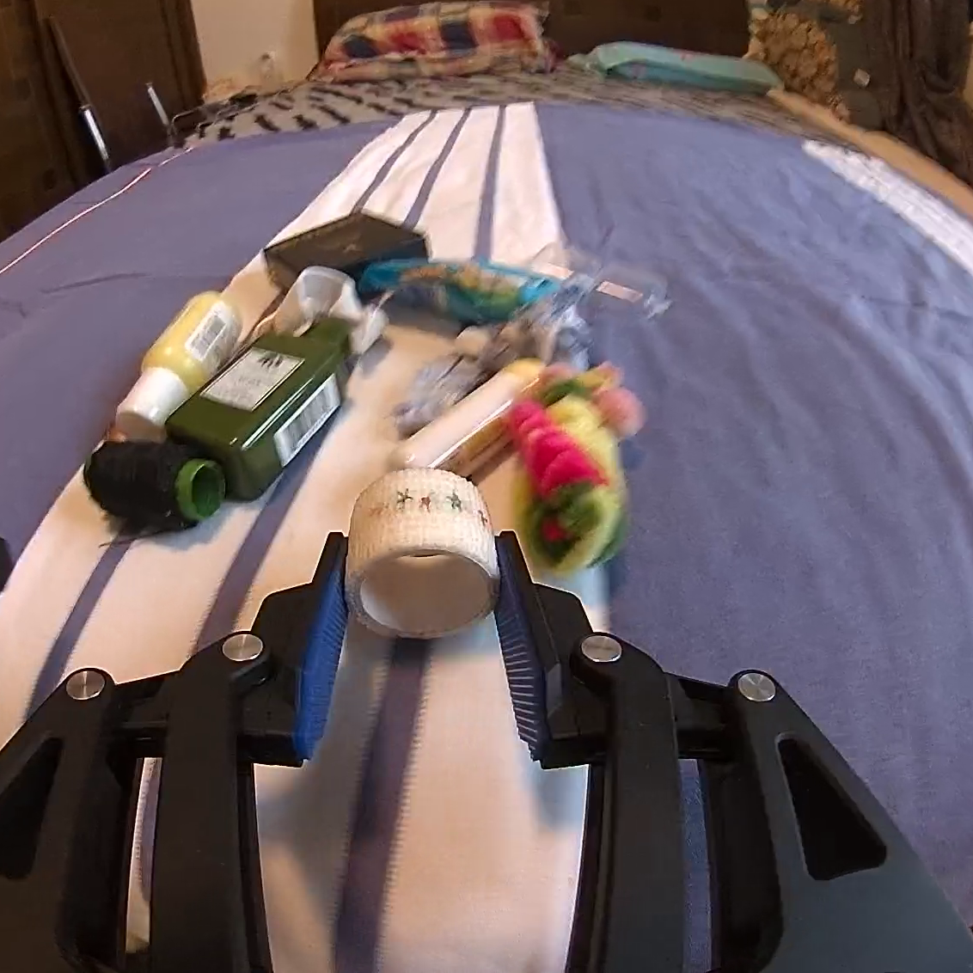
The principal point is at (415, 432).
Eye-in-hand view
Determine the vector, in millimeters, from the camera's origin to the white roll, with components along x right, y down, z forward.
1, 29, 110

